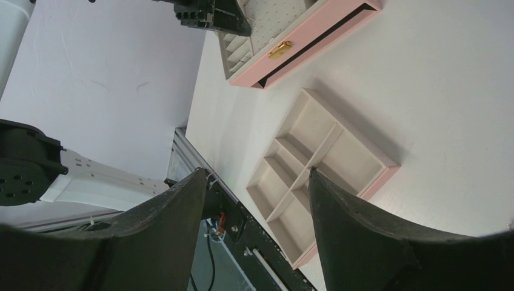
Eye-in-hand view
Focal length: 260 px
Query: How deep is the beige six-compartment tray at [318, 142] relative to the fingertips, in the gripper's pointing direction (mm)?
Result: Approx. 165 mm.
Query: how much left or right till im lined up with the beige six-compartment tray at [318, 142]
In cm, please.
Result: 8.9 cm to the right.
